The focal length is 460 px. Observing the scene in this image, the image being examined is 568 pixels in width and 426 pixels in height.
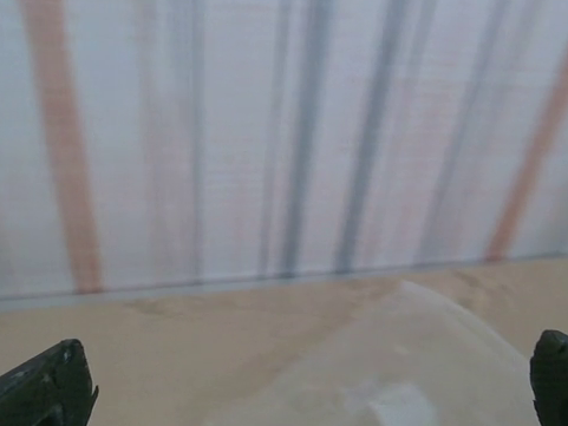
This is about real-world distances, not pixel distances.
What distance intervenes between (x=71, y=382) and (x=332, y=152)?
0.50 metres

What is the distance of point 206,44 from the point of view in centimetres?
47.2

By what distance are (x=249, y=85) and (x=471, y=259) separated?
1.526 feet

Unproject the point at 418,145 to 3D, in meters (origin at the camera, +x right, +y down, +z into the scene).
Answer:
(0.177, -0.088, 0.596)

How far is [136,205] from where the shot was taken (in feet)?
1.84

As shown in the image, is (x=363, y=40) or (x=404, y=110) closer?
(x=363, y=40)

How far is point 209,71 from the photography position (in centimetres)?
48.8

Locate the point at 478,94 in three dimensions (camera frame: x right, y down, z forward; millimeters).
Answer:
(249, -150, 571)

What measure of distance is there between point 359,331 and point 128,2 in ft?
1.47

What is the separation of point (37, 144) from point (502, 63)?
1.799 ft

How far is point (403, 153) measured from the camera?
0.60 meters

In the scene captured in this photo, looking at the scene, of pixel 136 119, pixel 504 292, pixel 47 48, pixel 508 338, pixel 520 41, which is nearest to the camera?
pixel 47 48

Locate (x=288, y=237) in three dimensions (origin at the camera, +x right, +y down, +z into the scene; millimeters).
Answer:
(7, 34, 636)

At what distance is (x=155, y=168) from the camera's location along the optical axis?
0.54 meters

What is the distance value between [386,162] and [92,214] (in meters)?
0.37

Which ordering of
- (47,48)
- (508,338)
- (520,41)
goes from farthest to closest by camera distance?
(508,338) → (520,41) → (47,48)

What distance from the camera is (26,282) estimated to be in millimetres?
588

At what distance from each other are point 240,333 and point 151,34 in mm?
347

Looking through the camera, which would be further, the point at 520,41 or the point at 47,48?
the point at 520,41

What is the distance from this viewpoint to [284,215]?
61.2cm

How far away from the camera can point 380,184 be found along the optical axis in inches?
24.32

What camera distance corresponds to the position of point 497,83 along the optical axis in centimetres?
56.7

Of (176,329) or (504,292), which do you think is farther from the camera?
(504,292)
